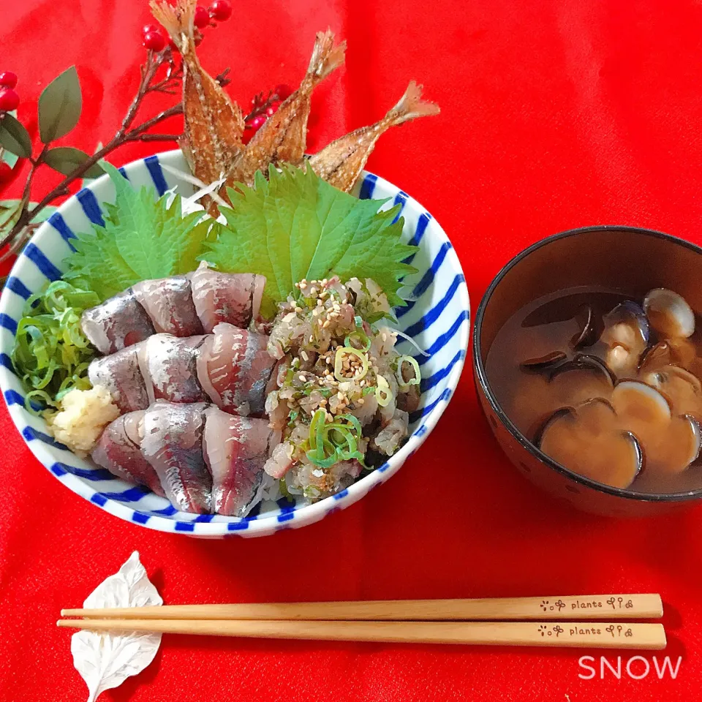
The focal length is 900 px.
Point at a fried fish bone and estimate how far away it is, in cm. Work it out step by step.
Pixel: (288, 117)
Endpoints: (246, 183), (341, 42)
Size in pixels = sqrt((341 - 246)**2 + (183 - 42)**2) = 170 px
Actual size ~ 7.4 cm
Distance = focal length * actual size / size in pixels = 900 * 7.4 / 170 = 39.2 cm
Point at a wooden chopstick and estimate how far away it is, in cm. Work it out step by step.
Pixel: (404, 632)
Endpoints: (57, 624), (662, 637)
Size in pixels = sqrt((662 - 57)**2 + (637 - 624)**2) = 605 px
Actual size ~ 20.9 cm
Distance = focal length * actual size / size in pixels = 900 * 20.9 / 605 = 31.1 cm
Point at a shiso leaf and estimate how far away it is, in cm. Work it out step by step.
Pixel: (308, 235)
Endpoints: (226, 225), (416, 250)
Size in pixels = sqrt((416 - 226)**2 + (250 - 225)**2) = 192 px
Actual size ~ 7.5 cm
Distance = focal length * actual size / size in pixels = 900 * 7.5 / 192 = 35.2 cm
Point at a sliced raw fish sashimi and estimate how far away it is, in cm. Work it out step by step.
Pixel: (179, 453)
Endpoints: (163, 402), (195, 512)
Size in pixels = sqrt((195 - 163)**2 + (512 - 402)**2) = 115 px
Actual size ~ 4.0 cm
Distance = focal length * actual size / size in pixels = 900 * 4.0 / 115 = 31.3 cm
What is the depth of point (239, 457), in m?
0.312
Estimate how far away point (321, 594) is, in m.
0.323
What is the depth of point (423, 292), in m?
0.357
